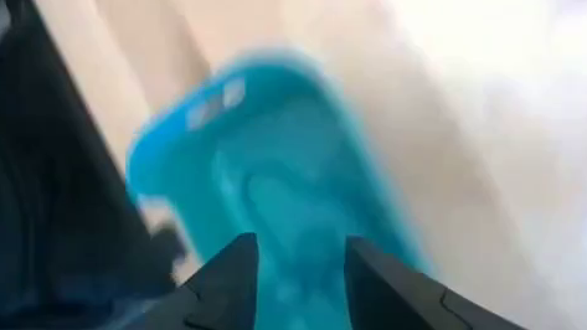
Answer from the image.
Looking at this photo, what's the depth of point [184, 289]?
around 6.9cm
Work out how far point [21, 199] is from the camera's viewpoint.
around 59.7cm
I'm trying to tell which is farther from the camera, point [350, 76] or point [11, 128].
point [11, 128]
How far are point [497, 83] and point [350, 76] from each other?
around 6.2cm
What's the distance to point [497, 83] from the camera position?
around 17.4cm
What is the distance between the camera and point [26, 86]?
around 64.1cm
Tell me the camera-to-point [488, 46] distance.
around 17.3cm
